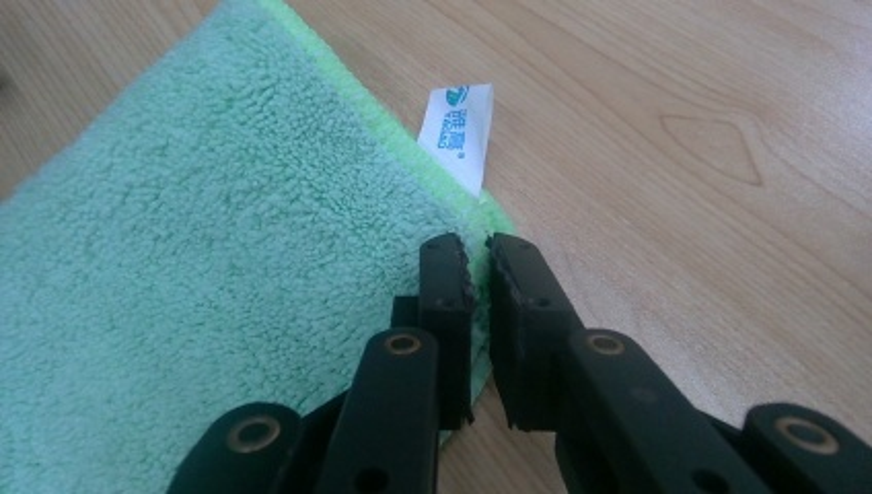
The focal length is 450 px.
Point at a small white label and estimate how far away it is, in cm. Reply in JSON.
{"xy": [457, 134], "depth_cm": 10.8}
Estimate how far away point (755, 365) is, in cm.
10.1
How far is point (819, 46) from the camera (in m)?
0.129
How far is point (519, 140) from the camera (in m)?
0.127
